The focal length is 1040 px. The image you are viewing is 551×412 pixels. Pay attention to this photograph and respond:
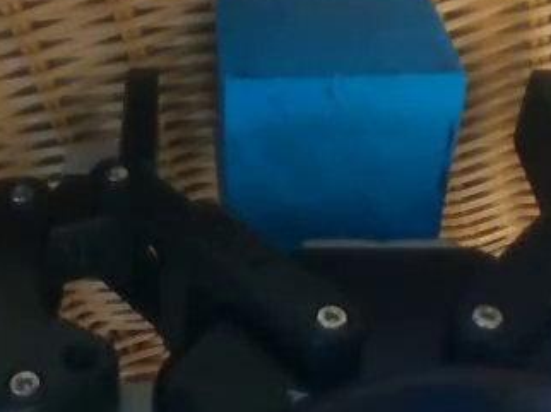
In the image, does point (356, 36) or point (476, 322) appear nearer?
point (476, 322)

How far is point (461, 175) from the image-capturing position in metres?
0.295

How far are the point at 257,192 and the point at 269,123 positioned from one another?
1.8cm

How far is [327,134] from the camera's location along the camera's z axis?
0.722 ft

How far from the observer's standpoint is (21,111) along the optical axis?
0.268 meters

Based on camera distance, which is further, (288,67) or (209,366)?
(288,67)

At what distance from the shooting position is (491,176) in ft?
0.980

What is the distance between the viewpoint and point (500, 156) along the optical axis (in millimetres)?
294

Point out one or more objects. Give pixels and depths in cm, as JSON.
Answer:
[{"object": "blue cube", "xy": [336, 106], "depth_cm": 21.6}]

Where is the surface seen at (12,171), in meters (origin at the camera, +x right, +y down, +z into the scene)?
(-0.071, -0.009, 0.277)

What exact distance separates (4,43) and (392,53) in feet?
0.319

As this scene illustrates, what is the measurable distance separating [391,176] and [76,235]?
0.081m

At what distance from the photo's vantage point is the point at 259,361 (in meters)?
0.140

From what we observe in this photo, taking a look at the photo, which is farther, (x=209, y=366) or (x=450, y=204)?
(x=450, y=204)

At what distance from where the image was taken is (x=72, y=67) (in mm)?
261

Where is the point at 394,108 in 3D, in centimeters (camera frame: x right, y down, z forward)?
(2.4, -2.0, 21.7)

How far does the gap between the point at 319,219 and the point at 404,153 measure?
0.081 feet

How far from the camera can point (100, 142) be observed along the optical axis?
0.902 feet
